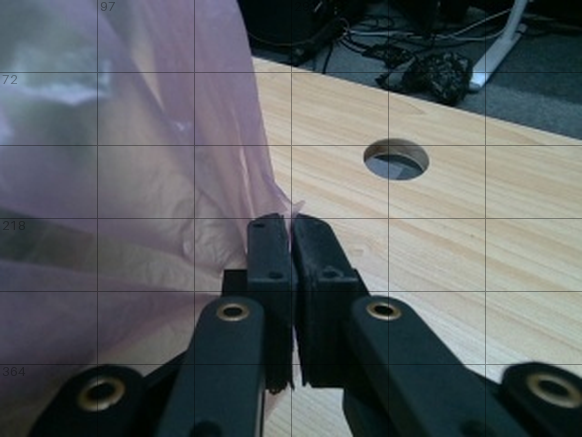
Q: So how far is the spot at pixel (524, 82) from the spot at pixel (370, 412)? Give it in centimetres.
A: approx 169.3 cm
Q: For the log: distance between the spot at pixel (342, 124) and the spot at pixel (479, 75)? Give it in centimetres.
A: 132.9 cm or so.
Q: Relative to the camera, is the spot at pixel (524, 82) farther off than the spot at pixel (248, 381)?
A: Yes.
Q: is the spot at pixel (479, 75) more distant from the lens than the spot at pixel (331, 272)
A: Yes.
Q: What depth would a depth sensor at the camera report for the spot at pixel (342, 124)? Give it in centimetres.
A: Roughly 35.2 cm from the viewpoint.
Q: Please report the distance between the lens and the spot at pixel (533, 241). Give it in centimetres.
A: Looks like 26.6 cm.
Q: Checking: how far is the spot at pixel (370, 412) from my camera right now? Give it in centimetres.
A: That's 6.8 cm.
